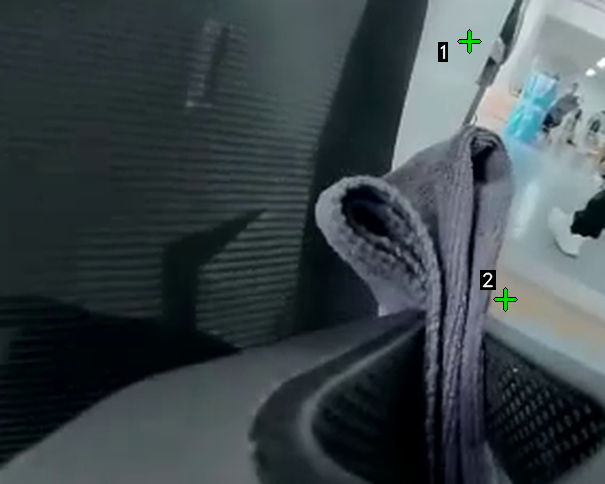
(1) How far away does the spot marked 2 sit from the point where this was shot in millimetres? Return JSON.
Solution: {"answer_mm": 1016}
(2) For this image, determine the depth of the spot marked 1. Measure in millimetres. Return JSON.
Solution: {"answer_mm": 778}
